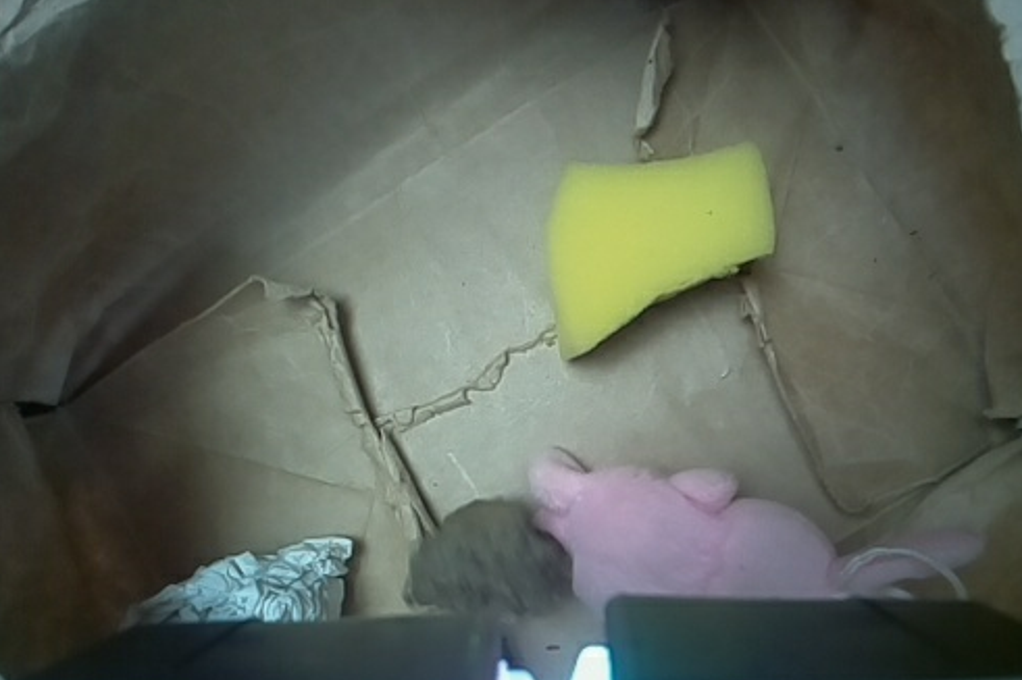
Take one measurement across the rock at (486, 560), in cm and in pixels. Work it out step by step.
Actual span ≈ 4.0 cm
Endpoints: (411, 560), (569, 560)
Span in the image = 569 − 411 = 158 px
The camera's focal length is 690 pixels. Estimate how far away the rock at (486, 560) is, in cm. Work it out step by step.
Distance = focal length × actual span / span in the image = 690 × 4.0 / 158 = 17.5 cm
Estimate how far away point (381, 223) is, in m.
0.198
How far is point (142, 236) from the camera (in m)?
0.188
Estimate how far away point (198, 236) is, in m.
0.197
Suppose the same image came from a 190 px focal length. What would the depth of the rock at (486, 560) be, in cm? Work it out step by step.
Distance = focal length × actual span / span in the image = 190 × 4.0 / 158 = 4.8 cm
